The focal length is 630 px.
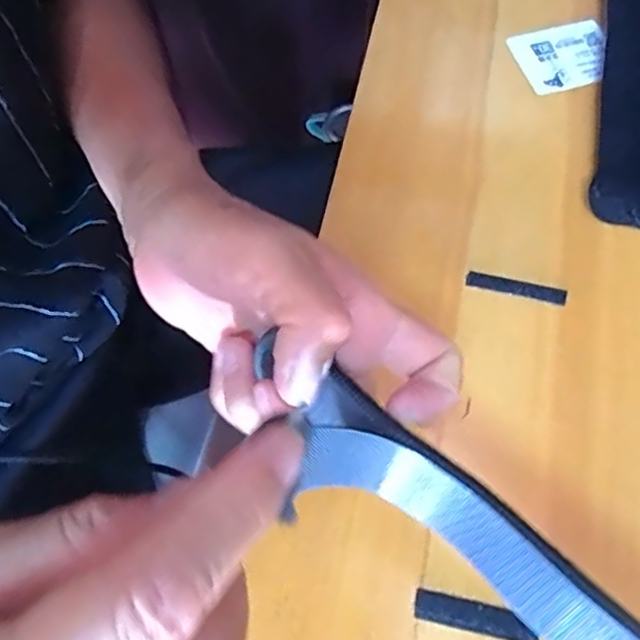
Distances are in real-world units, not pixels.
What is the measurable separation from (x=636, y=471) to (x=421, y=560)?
10.2 cm

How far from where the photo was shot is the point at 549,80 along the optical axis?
36.3cm

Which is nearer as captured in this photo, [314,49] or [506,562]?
[506,562]

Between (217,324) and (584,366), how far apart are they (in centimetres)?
16.9

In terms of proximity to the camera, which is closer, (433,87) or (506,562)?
(506,562)

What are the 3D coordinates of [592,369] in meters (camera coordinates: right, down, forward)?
(0.125, 0.022, 0.288)

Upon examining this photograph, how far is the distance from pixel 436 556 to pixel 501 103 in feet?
0.82

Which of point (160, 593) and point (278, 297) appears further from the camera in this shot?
point (278, 297)

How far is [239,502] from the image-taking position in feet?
0.43

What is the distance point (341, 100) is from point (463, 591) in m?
0.59

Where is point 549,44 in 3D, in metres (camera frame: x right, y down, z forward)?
(0.140, -0.168, 0.373)

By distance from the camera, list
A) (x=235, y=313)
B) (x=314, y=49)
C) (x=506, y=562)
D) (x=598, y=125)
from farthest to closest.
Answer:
(x=314, y=49)
(x=598, y=125)
(x=235, y=313)
(x=506, y=562)

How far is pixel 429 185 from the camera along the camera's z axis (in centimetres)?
33.4

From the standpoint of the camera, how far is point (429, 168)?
0.34 meters

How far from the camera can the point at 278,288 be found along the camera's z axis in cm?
18.6

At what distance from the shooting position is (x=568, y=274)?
30.5 cm

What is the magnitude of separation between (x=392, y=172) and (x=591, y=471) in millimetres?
177

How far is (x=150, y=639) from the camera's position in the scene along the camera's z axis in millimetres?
114

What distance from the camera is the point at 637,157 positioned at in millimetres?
328

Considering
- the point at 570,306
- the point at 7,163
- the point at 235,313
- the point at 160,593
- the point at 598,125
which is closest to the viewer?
the point at 160,593

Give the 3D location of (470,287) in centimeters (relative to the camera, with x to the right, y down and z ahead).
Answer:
(7.3, -1.6, 30.7)

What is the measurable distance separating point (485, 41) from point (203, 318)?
263 mm

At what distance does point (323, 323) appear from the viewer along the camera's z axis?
181 millimetres
